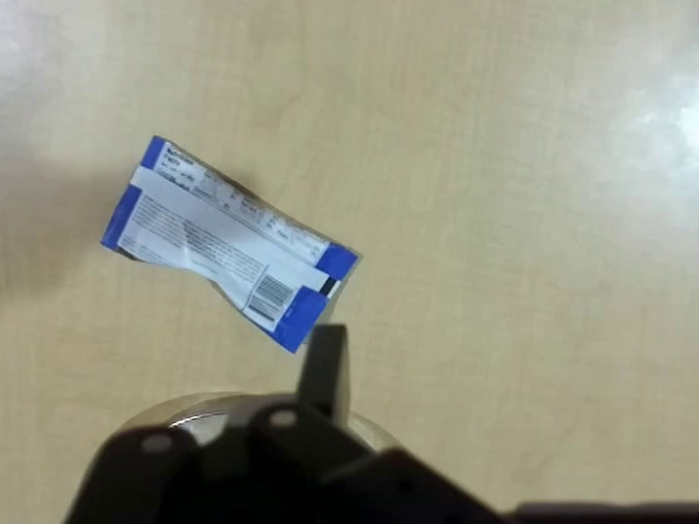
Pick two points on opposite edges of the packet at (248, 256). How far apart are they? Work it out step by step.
Real size ≈ 13.8 cm
Opposite edges: (126, 188), (330, 303)
Size in pixels = √((330 − 126)² + (303 − 188)²) = 234 px
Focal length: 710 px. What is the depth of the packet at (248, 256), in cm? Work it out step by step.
Depth = focal length × real size ÷ size in pixels = 710 × 13.8 ÷ 234 = 41.9 cm
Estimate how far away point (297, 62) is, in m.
0.415
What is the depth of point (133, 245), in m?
0.421
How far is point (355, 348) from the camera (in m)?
0.457
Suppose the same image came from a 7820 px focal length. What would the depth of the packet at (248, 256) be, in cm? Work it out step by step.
Depth = focal length × real size ÷ size in pixels = 7820 × 13.8 ÷ 234 = 461.2 cm
